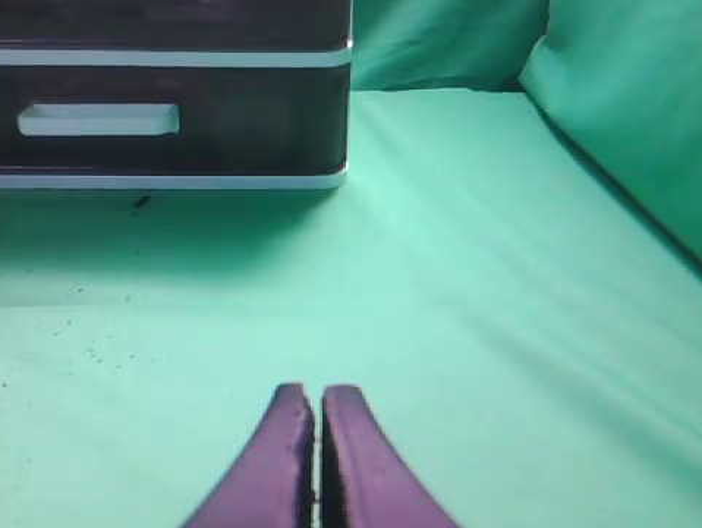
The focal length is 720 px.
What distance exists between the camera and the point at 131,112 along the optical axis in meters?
0.465

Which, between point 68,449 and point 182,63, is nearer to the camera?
point 68,449

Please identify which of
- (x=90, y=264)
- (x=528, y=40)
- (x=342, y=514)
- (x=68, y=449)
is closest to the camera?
(x=342, y=514)

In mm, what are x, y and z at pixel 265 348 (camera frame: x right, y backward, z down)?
(-44, -373, 43)

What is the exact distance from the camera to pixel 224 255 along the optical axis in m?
0.441

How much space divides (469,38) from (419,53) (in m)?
0.049

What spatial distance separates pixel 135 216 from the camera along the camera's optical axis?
478mm

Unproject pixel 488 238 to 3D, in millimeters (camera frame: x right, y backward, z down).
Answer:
(88, -464, -17)

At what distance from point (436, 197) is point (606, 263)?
0.121 meters

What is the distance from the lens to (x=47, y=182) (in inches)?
19.78

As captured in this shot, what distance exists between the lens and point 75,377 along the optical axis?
0.353 metres

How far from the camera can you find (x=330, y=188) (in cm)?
51.2

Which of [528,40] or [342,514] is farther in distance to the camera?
[528,40]

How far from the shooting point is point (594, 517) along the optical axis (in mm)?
297

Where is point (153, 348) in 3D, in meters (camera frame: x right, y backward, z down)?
(-0.102, -0.372, 0.044)

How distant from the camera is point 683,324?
39.7 cm

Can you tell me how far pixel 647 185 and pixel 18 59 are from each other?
0.429 m

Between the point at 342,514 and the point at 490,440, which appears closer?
the point at 342,514

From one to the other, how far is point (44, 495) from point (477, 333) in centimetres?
21.9

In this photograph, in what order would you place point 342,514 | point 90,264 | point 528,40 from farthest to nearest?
point 528,40 → point 90,264 → point 342,514

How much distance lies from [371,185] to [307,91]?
0.087m

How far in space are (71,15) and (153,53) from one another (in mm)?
55

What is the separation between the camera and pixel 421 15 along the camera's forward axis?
666 millimetres
